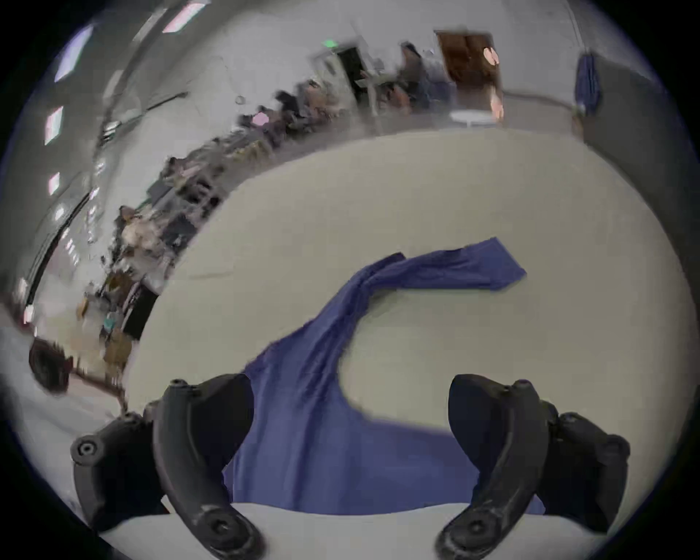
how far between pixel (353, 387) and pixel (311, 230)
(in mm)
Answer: 361 mm
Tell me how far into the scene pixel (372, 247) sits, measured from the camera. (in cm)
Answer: 38.3 cm
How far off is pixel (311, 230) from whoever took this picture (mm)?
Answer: 481 mm
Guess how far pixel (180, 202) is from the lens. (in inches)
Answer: 43.0 in
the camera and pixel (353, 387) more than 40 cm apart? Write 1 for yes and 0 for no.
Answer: 0
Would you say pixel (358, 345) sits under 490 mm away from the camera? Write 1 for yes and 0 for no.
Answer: 1
